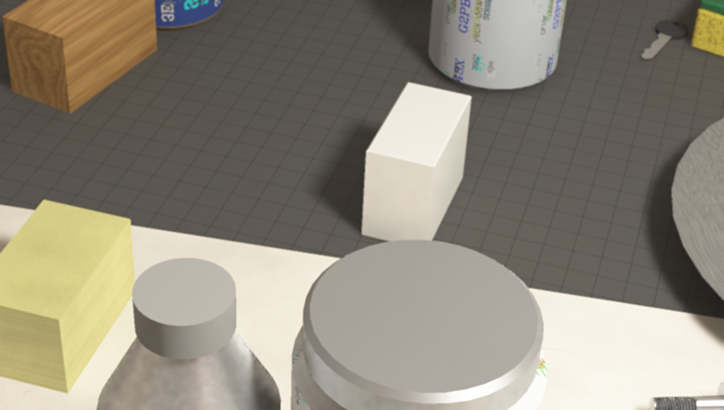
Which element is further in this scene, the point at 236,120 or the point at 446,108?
the point at 236,120

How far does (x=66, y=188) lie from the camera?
27.22 inches

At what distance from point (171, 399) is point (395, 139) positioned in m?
0.270

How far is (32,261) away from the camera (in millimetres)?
581

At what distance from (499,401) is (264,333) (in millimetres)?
241

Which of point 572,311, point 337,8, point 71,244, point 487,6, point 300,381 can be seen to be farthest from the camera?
point 337,8

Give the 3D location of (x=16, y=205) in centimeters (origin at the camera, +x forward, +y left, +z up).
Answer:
(67.9, 16.9, 0.0)

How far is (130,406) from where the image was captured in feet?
1.342

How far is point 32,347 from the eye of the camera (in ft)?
1.863

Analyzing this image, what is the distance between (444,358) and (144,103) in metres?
0.404

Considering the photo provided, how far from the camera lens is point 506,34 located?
0.750m

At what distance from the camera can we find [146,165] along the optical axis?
71.0cm

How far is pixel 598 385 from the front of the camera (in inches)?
23.47

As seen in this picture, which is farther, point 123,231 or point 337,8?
point 337,8

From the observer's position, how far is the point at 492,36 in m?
0.751

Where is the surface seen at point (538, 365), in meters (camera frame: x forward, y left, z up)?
(0.405, -0.052, -0.047)

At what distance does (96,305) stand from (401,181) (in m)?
0.153
